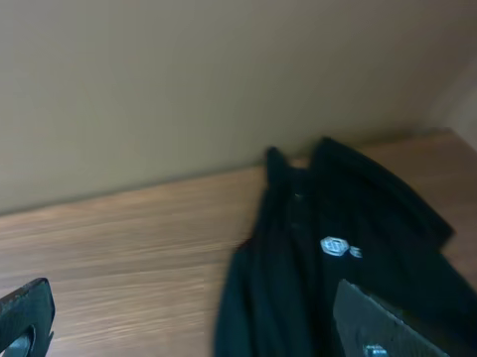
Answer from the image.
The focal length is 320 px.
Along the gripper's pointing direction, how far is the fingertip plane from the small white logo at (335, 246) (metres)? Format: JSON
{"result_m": 0.213}
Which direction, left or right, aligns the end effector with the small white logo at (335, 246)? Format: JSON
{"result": "right"}
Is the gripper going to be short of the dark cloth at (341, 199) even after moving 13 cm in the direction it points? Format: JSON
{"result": true}
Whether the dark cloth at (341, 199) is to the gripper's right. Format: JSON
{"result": true}
